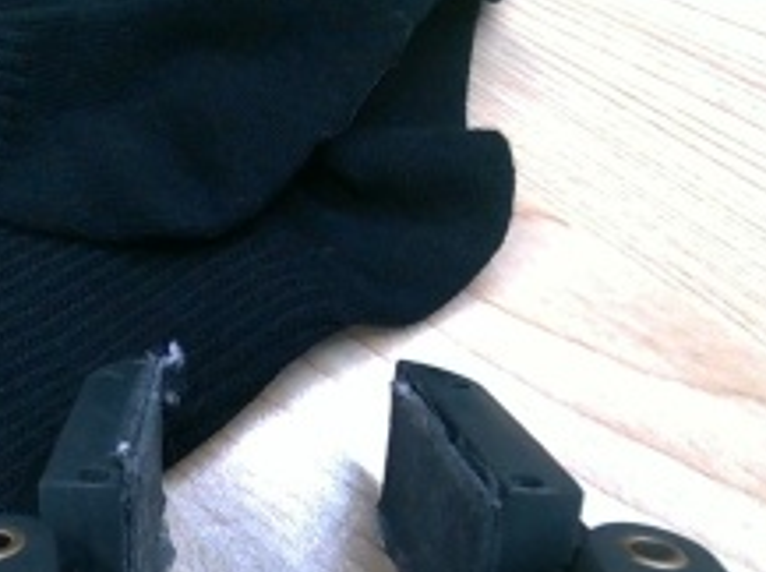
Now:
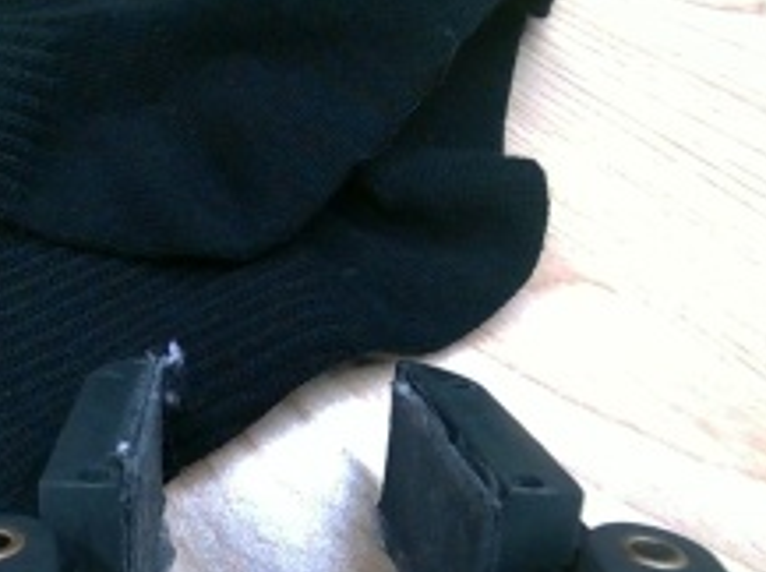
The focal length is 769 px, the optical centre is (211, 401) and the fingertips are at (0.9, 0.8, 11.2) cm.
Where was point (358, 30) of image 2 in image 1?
[316, 18]
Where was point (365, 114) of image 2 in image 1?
[326, 97]
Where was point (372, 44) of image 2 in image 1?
[330, 31]
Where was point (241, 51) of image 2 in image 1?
[204, 45]
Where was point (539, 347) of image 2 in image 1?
[499, 281]
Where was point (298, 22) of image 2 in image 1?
[257, 15]
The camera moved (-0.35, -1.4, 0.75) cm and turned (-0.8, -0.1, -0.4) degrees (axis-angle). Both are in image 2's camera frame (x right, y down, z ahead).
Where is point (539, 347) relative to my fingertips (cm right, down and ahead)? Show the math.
Match in image 1: (499, 281)
Lens distortion: small
Without the rotation = (499, 281) rotated by (0.8, 0.1, 0.4) degrees = (502, 272)
Shift in y = 272 - 347 = -75 px
Pixels from centre = 272 - 401 = -129 px
Depth = (focal length · move down - pixels from centre · move ahead) / shift = (769 · (-1.4) - (-129) · 0.75) / (-75) = (-1076.6 - (-96.75)) / (-75) = -979.85 / (-75) = 13.1 cm
Right of the camera = (x - centre x) · depth / focal length = (539 - 211) · 13.1 / 769 = 5.6 cm
Down from the camera = (y - centre y) · depth / focal length = (347 - 401) · 13.1 / 769 = -0.9 cm
Offset = (right, down, depth) - fingertips = (5.6, -0.9, 13.1) - (0.9, 0.8, 11.2) = (4.7, -1.7, 1.9) cm
Between the fingers? no
